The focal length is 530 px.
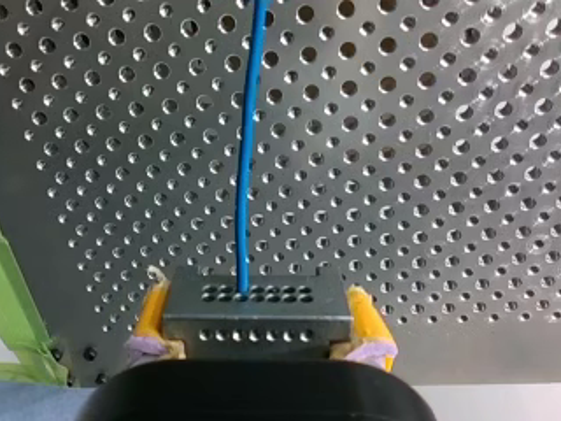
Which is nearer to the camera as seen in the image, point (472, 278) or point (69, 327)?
point (472, 278)

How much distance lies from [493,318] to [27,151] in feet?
1.072

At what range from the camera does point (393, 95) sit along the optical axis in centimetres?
29.0

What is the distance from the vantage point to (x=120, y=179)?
32.6cm

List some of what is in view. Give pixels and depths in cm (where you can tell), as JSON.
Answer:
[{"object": "blue cable", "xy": [248, 158]}, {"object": "dark connector", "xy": [253, 304], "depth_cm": 11.6}]

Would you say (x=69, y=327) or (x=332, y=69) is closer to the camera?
(x=332, y=69)

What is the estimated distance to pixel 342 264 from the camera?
1.157 ft

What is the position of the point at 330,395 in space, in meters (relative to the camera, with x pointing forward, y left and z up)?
(0.076, -0.007, -0.027)

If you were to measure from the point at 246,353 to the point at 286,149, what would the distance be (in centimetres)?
20.6

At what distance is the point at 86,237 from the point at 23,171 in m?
0.059

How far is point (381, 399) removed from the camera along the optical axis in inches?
3.01

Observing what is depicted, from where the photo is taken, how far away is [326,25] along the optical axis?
0.272 m

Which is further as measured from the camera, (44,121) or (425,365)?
(425,365)

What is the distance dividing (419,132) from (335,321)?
209 mm

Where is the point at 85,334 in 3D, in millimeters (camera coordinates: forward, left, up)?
(402, 152, -96)

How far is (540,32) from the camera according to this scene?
270mm

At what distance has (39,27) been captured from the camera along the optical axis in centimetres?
27.8

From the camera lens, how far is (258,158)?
0.313 m
